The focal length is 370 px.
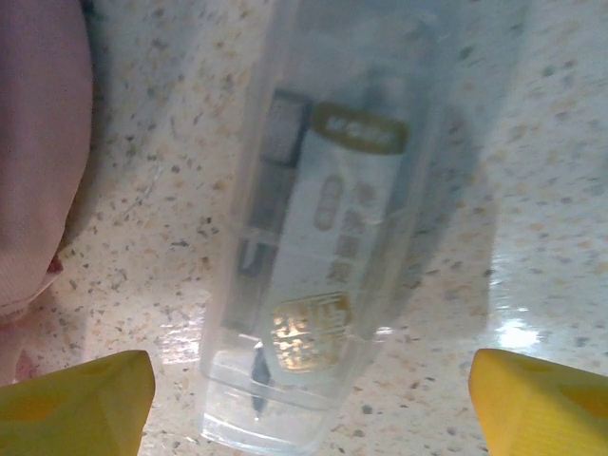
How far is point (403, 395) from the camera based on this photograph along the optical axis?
0.389 ft

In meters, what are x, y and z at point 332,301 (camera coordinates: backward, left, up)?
(-0.097, -0.007, -0.018)

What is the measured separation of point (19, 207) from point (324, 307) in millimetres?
78

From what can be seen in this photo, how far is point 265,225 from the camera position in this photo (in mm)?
94

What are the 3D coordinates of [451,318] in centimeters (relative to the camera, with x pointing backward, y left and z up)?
(-11.0, -4.3, -2.6)

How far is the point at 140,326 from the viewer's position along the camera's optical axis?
12.3 centimetres

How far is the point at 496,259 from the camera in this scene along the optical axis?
0.340ft

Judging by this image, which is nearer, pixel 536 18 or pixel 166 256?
pixel 536 18

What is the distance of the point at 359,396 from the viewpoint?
0.396 ft

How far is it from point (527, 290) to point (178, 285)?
104 mm

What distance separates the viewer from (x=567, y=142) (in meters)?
0.094

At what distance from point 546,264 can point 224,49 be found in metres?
0.105

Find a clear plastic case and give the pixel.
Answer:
(313, 256)

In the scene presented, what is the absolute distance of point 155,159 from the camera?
4.22 inches

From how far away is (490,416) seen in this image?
0.085 metres

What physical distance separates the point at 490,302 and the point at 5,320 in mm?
138
